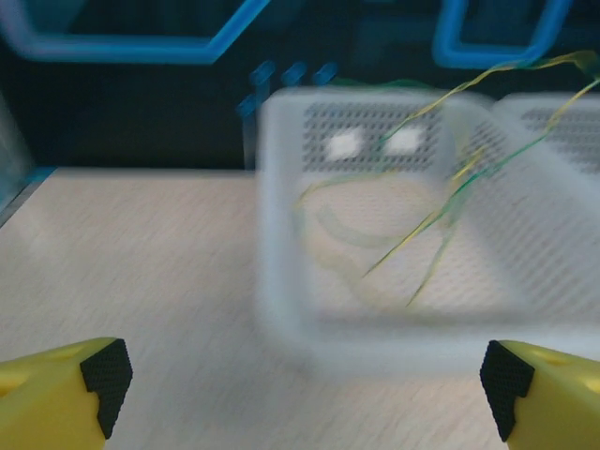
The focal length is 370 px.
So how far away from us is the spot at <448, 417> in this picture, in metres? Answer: I'd estimate 0.252 m.
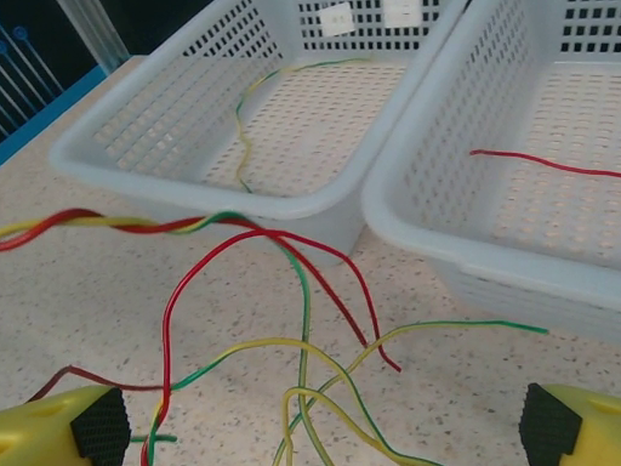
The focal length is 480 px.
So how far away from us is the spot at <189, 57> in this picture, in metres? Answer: I'd estimate 0.457 m.
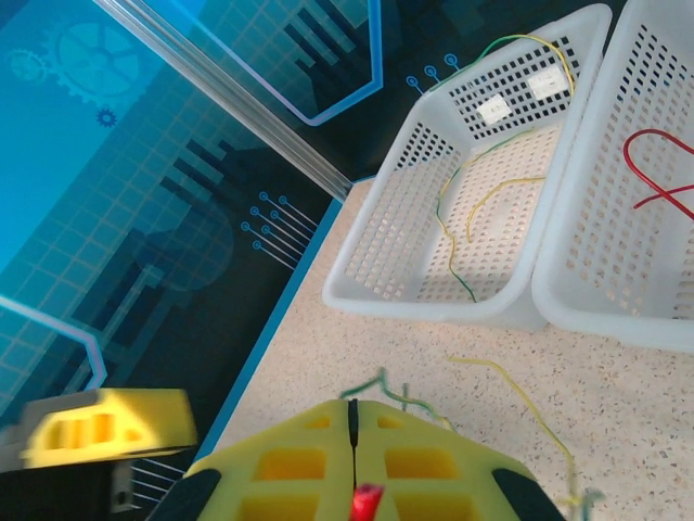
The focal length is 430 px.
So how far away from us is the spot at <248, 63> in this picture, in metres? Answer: I'd estimate 0.729 m.
